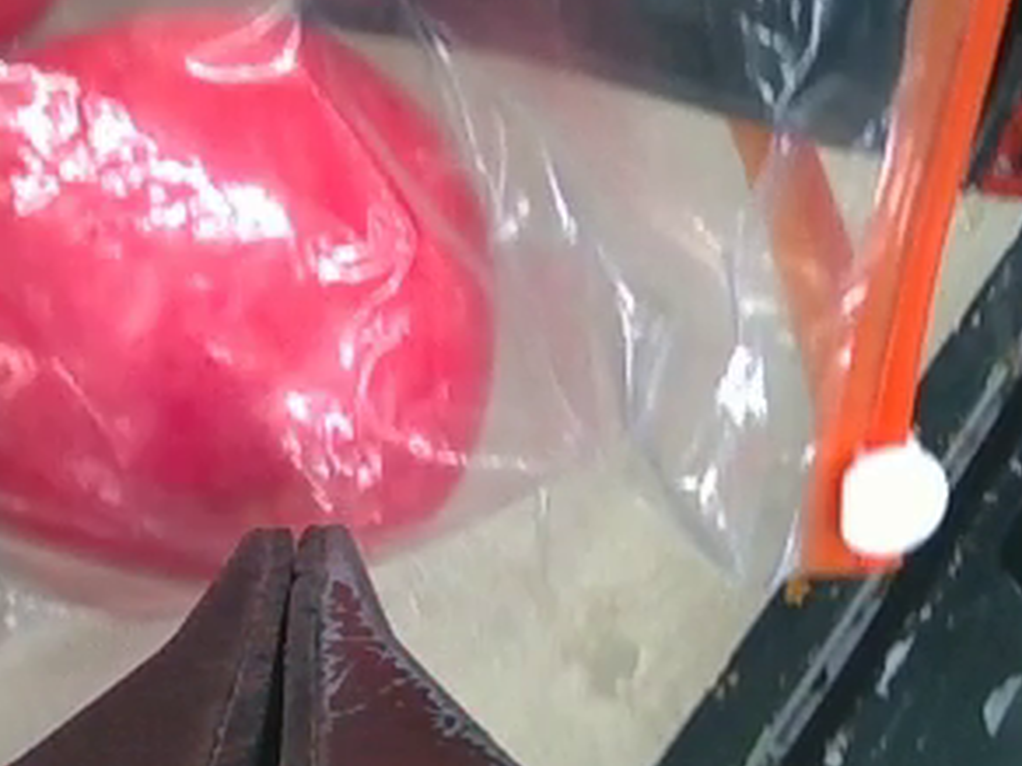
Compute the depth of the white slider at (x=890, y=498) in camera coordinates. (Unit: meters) 0.180 meters
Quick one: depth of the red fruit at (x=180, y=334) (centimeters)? 15.7 centimeters
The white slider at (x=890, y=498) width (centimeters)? 1.6 centimeters
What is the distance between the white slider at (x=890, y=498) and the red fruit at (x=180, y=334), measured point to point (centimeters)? 9.6 centimeters
